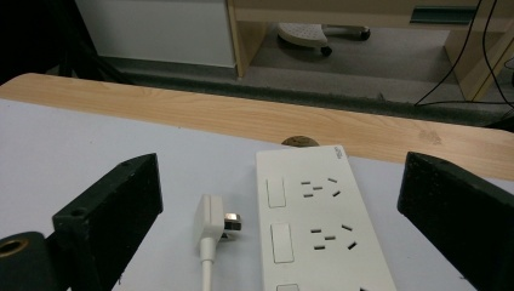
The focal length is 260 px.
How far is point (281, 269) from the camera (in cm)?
17.8
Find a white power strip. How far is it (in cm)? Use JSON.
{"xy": [321, 251], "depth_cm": 18.5}
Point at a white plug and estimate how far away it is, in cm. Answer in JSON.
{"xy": [212, 221], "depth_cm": 19.6}
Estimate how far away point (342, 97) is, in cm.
135.8
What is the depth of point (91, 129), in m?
0.335
